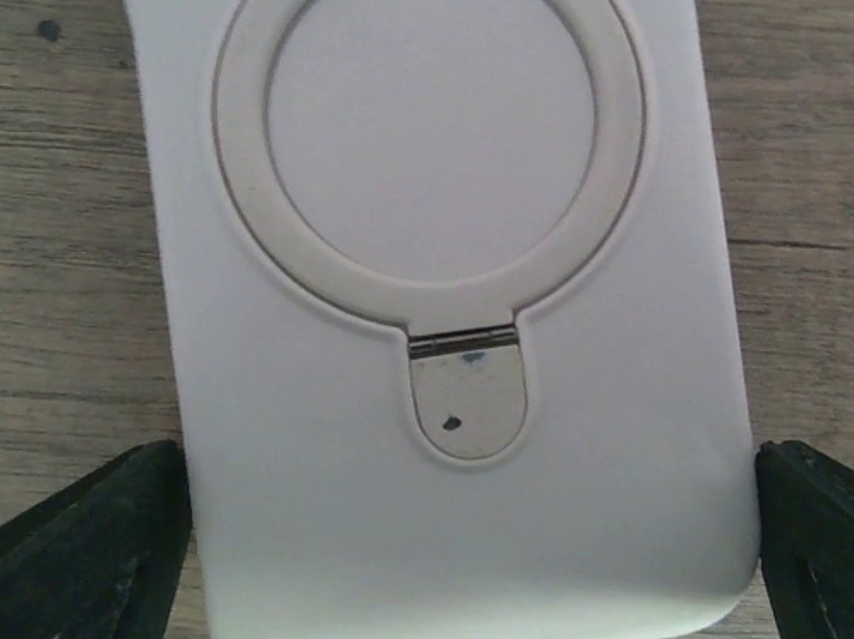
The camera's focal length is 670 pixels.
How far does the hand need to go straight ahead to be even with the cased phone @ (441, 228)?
7 millimeters

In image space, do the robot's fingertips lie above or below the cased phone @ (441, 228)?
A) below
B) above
A)

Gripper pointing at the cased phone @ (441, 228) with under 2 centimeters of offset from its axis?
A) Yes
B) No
B)

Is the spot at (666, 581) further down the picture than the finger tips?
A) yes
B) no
A)

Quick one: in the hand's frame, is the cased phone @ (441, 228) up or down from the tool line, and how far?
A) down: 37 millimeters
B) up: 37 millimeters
B)

